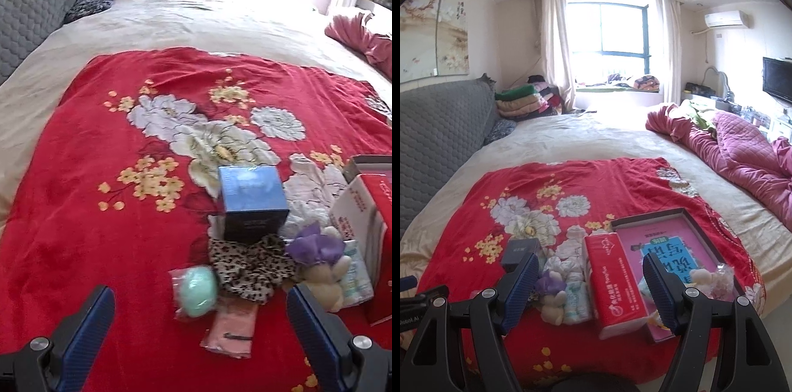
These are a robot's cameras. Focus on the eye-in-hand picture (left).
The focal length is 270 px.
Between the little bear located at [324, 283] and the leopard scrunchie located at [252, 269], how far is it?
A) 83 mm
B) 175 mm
A)
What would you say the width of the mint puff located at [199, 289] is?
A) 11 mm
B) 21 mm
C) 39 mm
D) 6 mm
C)
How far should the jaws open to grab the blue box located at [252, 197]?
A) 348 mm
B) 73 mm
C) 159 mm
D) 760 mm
B)
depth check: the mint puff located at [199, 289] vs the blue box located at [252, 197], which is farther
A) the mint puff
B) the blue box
B)
